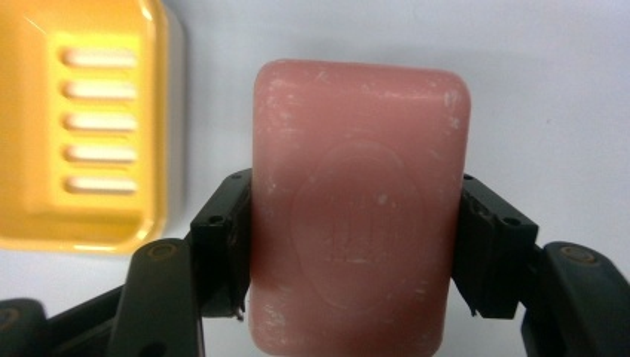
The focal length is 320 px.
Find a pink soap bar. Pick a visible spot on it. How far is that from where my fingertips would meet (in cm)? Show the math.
Where the fingertips would meet: at (340, 197), depth ≈ 11.2 cm
Pink soap bar: at (357, 207), depth ≈ 6.8 cm
Ahead = object depth - fingertip depth = 6.8 - 11.2 = -4.4 cm
Right of the fingertips ≈ 0.0 cm
Down from the fingertips ≈ 0.0 cm
Total distance = √(ahead² + right² + down²) = √((-4.4)² + 0.0² + 0.0²) = 4.4 cm
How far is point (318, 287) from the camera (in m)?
0.071
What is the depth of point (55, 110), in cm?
17.3
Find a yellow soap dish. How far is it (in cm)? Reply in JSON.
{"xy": [89, 127], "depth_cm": 17.6}
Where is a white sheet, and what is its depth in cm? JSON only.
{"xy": [549, 89], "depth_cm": 17.7}
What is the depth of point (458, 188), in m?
0.071
